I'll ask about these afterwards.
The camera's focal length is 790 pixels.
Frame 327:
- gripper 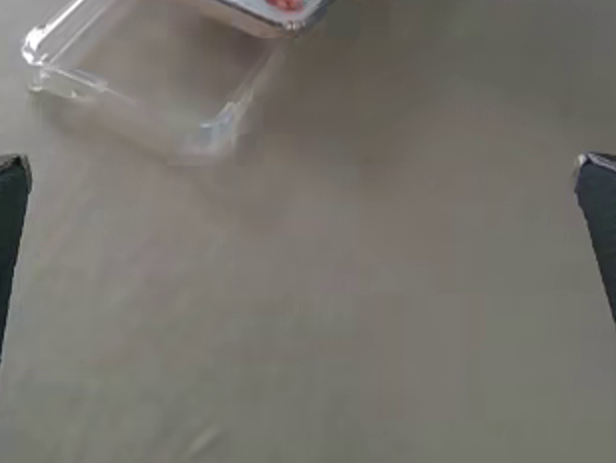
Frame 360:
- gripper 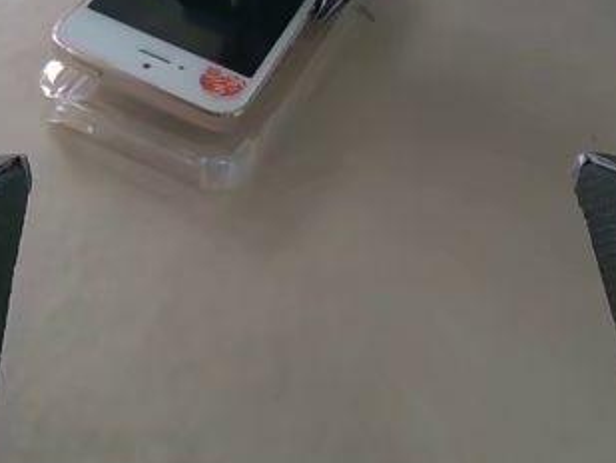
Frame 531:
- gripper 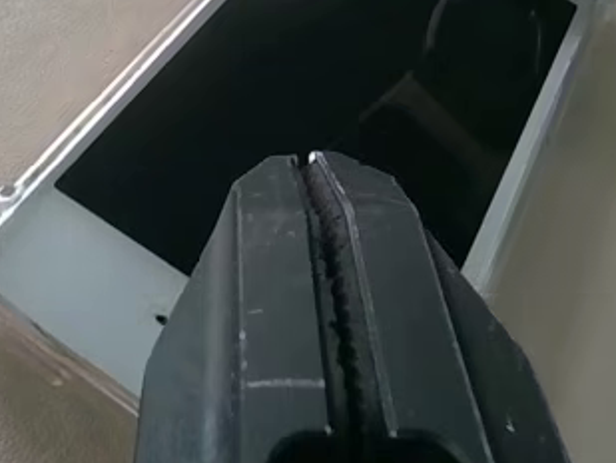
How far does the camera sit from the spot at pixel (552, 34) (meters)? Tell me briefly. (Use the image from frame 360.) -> The depth is 0.255 m.
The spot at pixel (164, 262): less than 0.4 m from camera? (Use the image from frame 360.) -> yep
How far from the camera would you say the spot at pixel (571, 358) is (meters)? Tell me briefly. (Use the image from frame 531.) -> Roughly 0.126 m.
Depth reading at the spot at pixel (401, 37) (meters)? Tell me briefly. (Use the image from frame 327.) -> Depth: 0.237 m.
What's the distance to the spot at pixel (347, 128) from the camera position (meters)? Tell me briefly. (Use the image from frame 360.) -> The spot at pixel (347, 128) sits about 0.212 m away.
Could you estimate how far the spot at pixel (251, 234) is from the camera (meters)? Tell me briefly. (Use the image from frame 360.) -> That's 0.185 m.
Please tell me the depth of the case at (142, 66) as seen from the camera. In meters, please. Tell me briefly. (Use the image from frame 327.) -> Its depth is about 0.207 m.
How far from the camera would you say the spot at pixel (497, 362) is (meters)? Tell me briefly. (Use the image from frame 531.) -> It's roughly 0.065 m from the lens.
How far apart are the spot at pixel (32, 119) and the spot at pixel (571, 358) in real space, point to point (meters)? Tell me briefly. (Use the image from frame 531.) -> About 0.089 m, straight-line.
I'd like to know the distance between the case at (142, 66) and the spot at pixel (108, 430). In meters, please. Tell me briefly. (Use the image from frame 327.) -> The distance is about 0.102 m.
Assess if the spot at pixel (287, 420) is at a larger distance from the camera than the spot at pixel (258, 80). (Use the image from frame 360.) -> nope
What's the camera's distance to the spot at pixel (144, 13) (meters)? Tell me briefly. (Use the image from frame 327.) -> Approximately 0.221 m.
